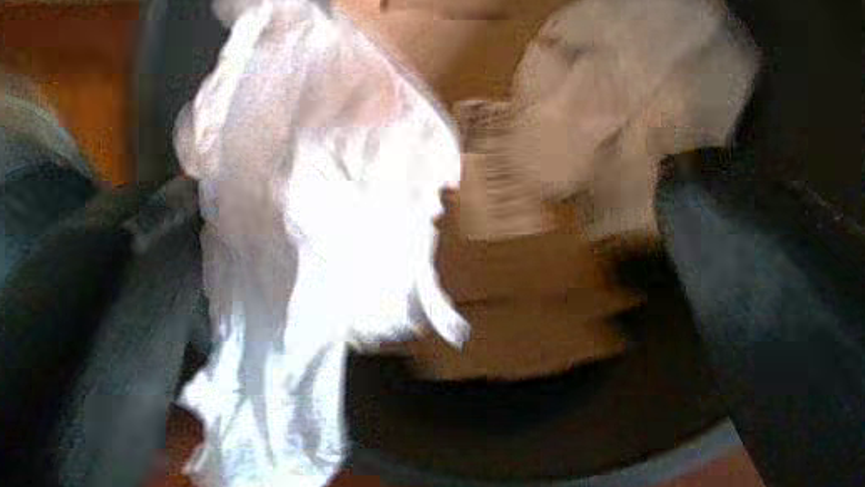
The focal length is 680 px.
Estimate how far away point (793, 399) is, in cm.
7.2
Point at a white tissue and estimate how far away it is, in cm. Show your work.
Pixel: (320, 154)
Edges: (203, 242), (436, 238)
Span in pixels = √((436 − 203)² + (242 − 238)²) = 233 px
Real span ≈ 3.2 cm
Distance from the camera = focal length × real span / span in pixels = 680 × 3.2 / 233 = 9.3 cm
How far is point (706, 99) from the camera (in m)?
0.291
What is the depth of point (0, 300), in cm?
6.5
